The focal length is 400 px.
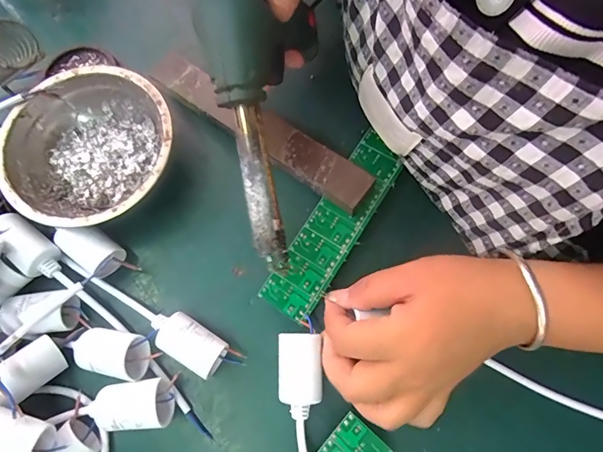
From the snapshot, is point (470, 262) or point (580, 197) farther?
point (470, 262)

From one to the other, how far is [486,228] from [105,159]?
28.1cm

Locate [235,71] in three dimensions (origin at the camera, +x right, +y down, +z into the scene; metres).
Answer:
(-0.034, -0.078, 0.203)

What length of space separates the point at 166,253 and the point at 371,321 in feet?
0.536

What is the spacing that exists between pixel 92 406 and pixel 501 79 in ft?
0.991

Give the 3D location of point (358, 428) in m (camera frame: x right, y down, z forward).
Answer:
(0.036, 0.128, 0.254)

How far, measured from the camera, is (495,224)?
25.2 cm

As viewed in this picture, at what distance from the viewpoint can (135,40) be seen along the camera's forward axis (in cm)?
36.1

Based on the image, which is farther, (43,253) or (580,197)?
(43,253)

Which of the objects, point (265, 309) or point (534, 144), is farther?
point (265, 309)

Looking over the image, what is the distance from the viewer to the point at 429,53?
19.8cm

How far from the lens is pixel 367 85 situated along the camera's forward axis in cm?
26.3

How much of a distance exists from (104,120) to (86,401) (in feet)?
0.714

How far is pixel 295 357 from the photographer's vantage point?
0.264 metres

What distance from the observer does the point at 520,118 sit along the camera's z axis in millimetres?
189

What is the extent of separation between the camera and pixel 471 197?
25.8 centimetres

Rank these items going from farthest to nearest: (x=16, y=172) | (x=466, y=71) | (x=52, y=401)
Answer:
(x=16, y=172) → (x=52, y=401) → (x=466, y=71)

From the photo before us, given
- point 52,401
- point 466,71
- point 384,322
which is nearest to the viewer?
point 466,71

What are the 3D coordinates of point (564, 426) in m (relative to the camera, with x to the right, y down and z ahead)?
(0.172, 0.131, 0.269)

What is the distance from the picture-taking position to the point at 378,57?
0.789ft

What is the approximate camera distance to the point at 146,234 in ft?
1.001

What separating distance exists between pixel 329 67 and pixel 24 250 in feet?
0.902

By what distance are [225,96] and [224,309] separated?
0.158m
